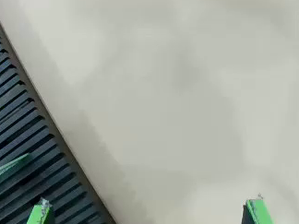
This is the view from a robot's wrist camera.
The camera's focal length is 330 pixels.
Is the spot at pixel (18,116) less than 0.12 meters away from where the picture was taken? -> No.
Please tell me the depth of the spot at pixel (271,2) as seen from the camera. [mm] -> It's 248 millimeters away.
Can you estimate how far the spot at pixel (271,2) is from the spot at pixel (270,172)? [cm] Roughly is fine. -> The distance is about 13 centimeters.
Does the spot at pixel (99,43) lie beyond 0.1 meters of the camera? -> Yes.
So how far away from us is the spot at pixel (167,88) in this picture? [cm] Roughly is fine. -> It's about 25 centimeters away.
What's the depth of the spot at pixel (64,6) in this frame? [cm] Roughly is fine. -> Roughly 27 centimeters from the viewpoint.
